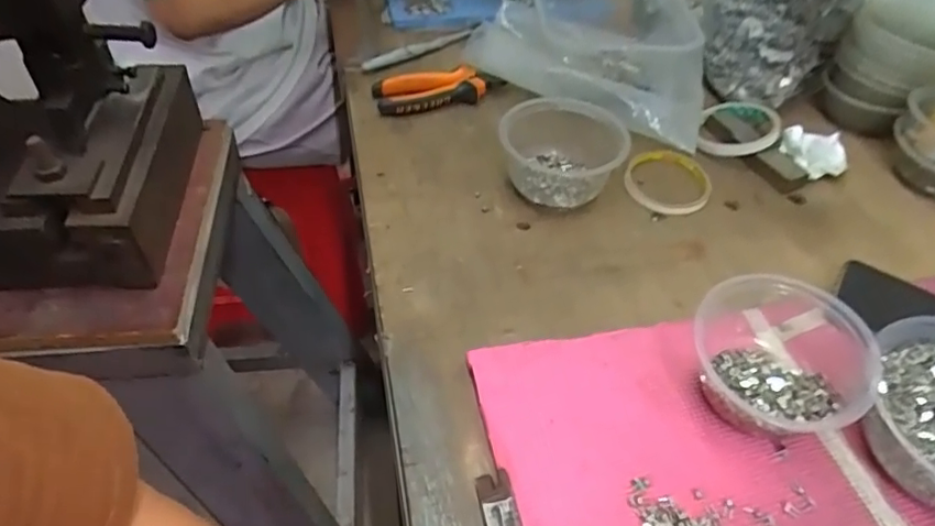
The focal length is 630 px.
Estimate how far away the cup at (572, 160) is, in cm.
60.0
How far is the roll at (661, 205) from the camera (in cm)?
61.9
